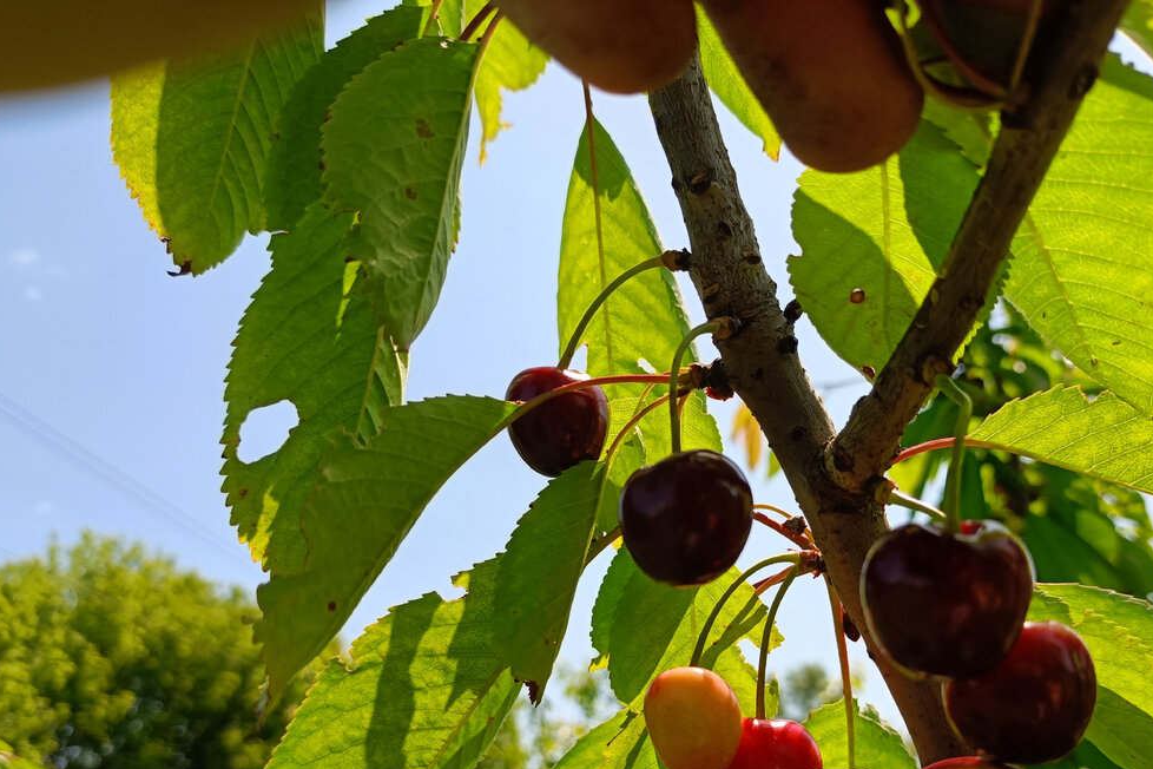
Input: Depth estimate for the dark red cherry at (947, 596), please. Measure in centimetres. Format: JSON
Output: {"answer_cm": 16.3}
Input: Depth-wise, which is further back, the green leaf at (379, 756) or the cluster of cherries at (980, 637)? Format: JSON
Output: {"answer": "green leaf"}
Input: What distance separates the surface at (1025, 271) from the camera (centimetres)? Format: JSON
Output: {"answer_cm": 21.1}
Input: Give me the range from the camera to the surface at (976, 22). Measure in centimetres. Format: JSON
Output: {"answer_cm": 12.4}
